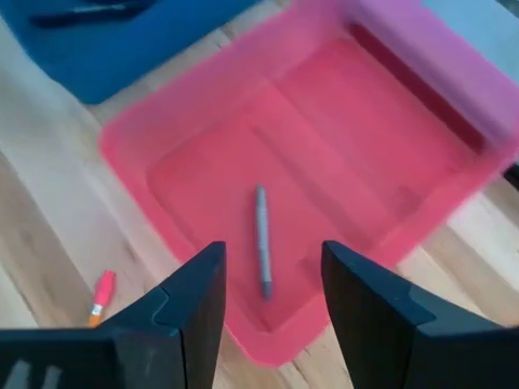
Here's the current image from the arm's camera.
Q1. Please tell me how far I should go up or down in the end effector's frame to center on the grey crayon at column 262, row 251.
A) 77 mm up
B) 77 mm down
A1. B

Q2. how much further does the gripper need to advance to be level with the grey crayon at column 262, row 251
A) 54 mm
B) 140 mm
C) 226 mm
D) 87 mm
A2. B

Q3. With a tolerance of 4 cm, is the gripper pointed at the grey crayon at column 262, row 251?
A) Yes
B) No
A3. B

